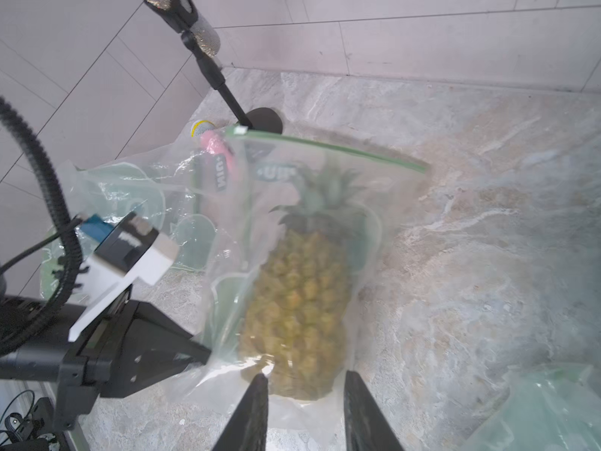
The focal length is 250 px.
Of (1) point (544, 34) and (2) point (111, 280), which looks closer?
(2) point (111, 280)

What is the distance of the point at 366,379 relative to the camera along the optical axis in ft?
0.891

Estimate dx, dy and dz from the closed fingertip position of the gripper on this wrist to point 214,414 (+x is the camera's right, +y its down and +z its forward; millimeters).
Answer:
(-115, 177, 231)

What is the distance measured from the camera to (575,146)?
285 mm

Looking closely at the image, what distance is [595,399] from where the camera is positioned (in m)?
0.200

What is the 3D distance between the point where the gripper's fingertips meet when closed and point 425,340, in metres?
0.226

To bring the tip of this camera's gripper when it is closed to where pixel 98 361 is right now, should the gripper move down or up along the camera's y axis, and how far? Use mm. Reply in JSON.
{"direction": "down", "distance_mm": 44}

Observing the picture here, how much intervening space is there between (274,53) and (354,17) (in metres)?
0.216

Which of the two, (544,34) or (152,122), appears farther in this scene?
(152,122)

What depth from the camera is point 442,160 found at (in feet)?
1.116

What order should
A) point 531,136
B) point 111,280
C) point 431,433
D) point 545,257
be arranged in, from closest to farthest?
point 111,280 < point 431,433 < point 545,257 < point 531,136

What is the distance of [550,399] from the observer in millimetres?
210

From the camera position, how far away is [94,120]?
0.571 metres

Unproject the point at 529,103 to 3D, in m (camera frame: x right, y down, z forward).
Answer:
(0.294, -0.146, 0.327)

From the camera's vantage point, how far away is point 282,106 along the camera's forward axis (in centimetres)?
52.6

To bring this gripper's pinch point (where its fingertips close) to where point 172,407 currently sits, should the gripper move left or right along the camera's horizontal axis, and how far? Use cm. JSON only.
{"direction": "left", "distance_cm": 18.4}

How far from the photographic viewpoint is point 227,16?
0.540m

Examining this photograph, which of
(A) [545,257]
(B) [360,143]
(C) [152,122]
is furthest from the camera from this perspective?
(C) [152,122]

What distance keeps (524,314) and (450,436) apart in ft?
0.433

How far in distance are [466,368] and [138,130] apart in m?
0.774

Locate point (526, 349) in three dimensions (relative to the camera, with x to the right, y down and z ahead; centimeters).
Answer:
(21.5, 11.0, 23.0)

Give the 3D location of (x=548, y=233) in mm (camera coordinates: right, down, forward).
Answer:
(261, 9, 260)

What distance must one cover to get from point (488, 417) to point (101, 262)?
355 millimetres

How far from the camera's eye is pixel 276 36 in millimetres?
505

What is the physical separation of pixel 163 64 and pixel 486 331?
0.799 meters

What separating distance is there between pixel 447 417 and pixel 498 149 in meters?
0.295

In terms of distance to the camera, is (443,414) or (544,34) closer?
(443,414)
